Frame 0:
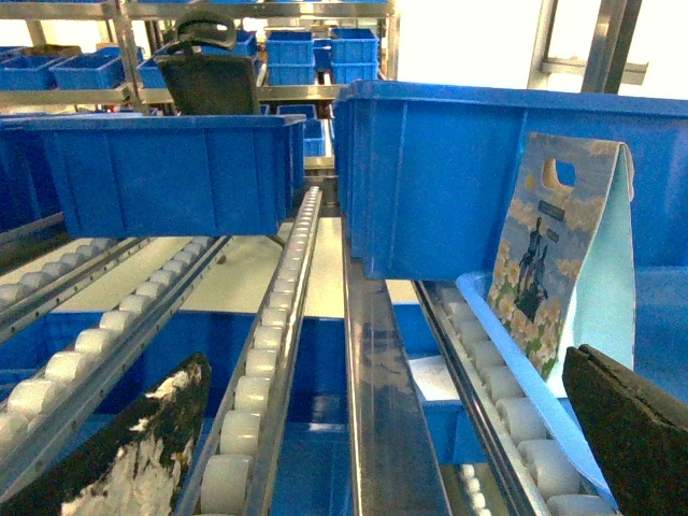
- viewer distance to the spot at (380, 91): 0.34 m
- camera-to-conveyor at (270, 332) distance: 0.38 m
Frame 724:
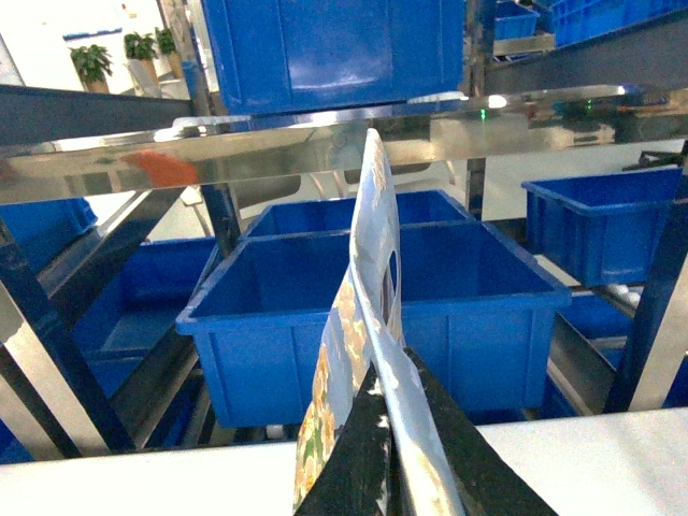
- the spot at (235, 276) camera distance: 0.72 m
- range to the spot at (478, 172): 1.03 m
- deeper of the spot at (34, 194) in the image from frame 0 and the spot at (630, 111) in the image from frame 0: The spot at (34, 194) in the image from frame 0
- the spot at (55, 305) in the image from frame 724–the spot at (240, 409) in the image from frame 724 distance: 0.27 m
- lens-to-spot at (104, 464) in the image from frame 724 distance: 0.49 m
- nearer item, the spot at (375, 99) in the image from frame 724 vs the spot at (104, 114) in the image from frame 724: The spot at (375, 99) in the image from frame 724
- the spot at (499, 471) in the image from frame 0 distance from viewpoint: 0.24 m
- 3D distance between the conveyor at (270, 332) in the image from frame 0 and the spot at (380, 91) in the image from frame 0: 0.22 m
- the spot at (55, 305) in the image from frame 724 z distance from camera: 0.54 m
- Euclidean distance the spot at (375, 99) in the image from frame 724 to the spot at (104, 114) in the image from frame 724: 0.43 m
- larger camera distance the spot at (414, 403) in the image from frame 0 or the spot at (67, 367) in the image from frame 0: The spot at (67, 367) in the image from frame 0
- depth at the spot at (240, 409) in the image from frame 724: 0.57 m
